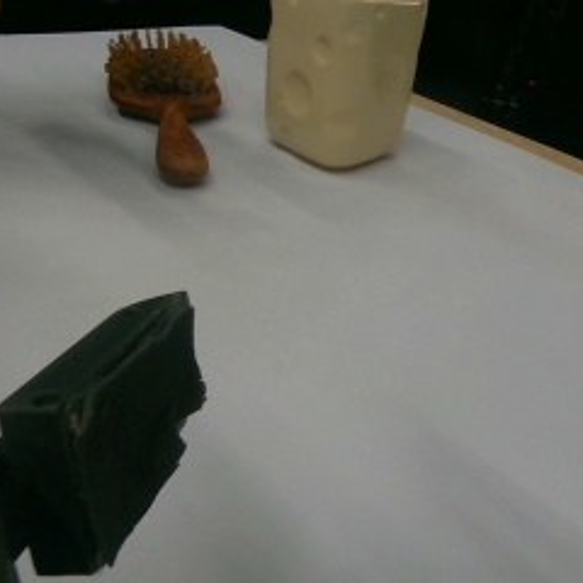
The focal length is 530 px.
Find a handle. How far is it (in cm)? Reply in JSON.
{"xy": [183, 163], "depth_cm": 31.0}
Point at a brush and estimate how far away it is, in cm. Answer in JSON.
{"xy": [161, 69], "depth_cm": 40.5}
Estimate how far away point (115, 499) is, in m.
0.069
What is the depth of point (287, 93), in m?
0.354
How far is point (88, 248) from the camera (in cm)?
25.7
